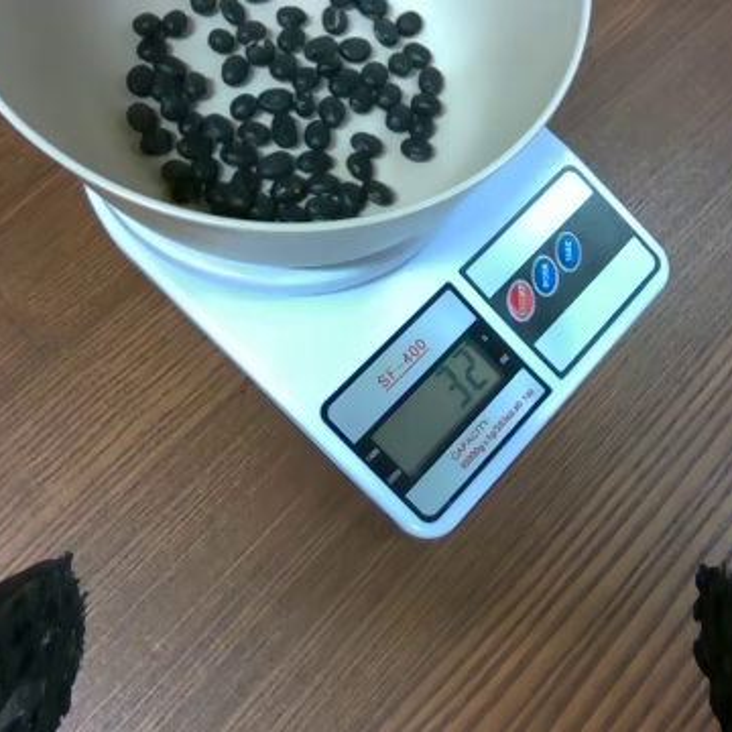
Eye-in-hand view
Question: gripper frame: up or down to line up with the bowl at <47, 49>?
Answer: In the gripper's own frame, the vertical direction toward the bowl at <47, 49> is up.

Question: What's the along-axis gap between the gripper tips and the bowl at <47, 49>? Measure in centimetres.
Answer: Measured along the approach axis, the fingertips are short of the bowl at <47, 49> by 14.4 centimetres.

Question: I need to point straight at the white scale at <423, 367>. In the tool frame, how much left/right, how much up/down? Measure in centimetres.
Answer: To center the white scale at <423, 367> on the tool axis, the gripper moves 0.7 centimetres right and 3.1 centimetres down.

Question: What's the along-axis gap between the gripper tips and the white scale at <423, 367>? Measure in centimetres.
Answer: Measured along the approach axis, the fingertips are short of the white scale at <423, 367> by 14.0 centimetres.

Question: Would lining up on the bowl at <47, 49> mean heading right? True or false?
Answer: False.

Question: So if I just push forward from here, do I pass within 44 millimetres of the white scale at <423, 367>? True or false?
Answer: True.

